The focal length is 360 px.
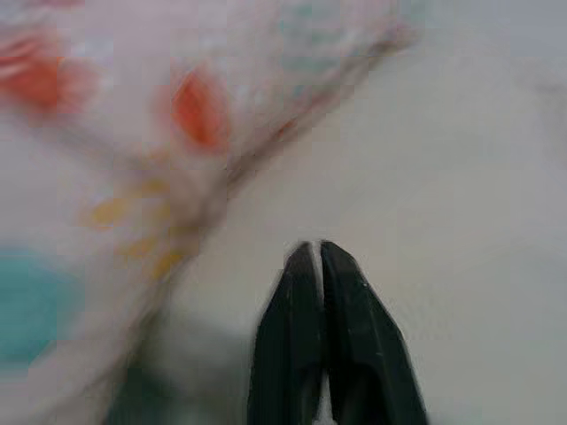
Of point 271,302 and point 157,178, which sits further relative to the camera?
point 157,178

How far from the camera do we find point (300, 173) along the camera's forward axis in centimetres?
29.7

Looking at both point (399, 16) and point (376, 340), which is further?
point (399, 16)

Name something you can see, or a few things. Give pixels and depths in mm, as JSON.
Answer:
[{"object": "pillow", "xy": [177, 124], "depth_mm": 208}]

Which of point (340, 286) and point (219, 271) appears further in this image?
point (219, 271)

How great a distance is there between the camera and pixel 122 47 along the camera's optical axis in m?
0.19

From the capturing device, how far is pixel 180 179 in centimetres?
21.8

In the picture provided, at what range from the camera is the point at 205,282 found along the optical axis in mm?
248

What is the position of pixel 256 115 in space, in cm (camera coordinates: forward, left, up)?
(26.8, 2.1, 6.9)

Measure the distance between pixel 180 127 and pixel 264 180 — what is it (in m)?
0.10

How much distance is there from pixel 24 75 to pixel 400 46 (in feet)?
1.19

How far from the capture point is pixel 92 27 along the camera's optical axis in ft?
0.61

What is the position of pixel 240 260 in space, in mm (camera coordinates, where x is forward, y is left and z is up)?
(254, 31, -37)

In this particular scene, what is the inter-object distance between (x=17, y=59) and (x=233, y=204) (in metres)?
0.16

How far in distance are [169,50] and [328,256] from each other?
0.557 ft

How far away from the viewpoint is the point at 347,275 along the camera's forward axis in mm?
85

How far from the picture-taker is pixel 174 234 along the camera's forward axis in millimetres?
230

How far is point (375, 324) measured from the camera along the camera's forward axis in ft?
0.24
